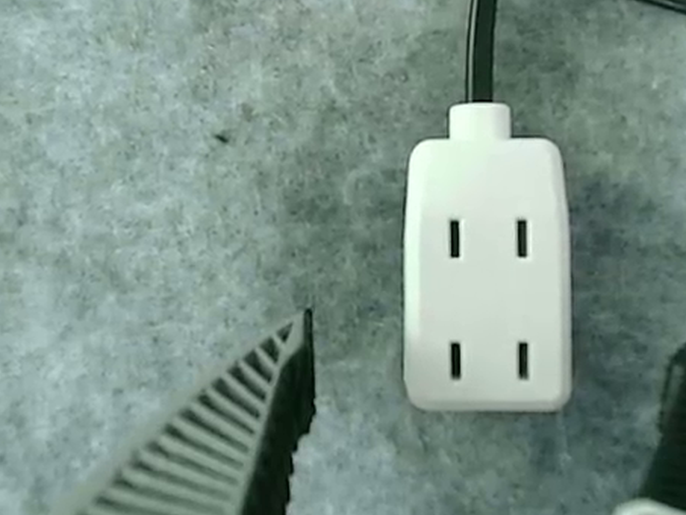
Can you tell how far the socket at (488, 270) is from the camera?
I'd say 11.3 cm.
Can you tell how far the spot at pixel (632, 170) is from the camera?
I'd say 13.7 cm.
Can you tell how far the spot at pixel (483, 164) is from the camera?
I'd say 11.7 cm.
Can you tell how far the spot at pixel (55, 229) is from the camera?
I'd say 14.9 cm.
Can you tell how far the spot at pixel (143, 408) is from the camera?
I'd say 14.9 cm.
